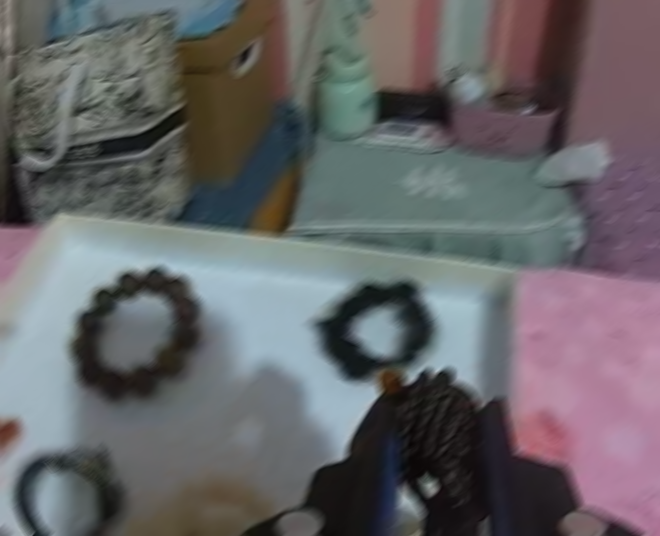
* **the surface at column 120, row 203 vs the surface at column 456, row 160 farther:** The surface at column 456, row 160.
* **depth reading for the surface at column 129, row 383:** 316 mm.
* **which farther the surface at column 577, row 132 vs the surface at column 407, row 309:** The surface at column 577, row 132.
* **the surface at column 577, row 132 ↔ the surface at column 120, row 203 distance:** 745 mm.
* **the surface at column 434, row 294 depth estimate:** 357 mm.
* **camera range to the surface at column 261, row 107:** 1049 mm.
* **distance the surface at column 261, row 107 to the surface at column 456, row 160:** 378 mm.
